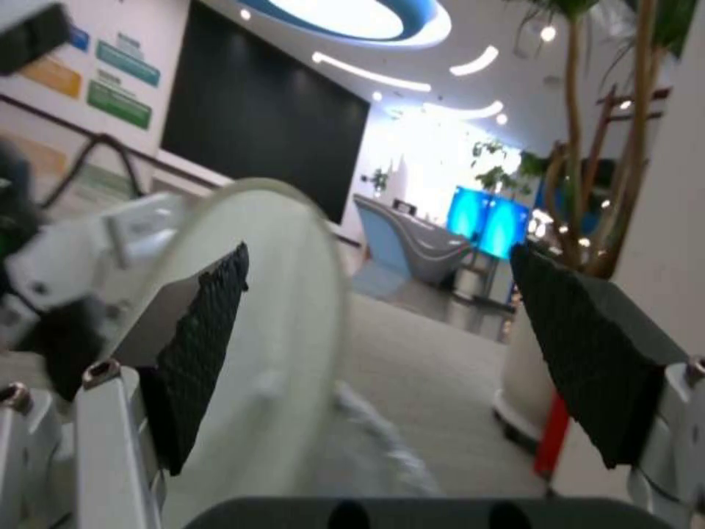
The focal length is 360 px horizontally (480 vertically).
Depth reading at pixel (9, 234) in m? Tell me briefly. 0.184 m from the camera.
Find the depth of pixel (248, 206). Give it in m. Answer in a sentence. That's 0.222 m.
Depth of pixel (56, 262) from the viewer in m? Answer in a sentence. I'd say 0.197 m.
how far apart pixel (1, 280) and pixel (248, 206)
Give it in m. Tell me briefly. Just about 0.126 m.
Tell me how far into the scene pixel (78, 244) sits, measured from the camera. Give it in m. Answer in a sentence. Pixel (78, 244) sits about 0.199 m away.
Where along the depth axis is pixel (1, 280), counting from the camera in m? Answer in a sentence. It's about 0.181 m away.
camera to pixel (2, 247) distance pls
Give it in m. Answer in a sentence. Pixel (2, 247) sits about 0.180 m away.
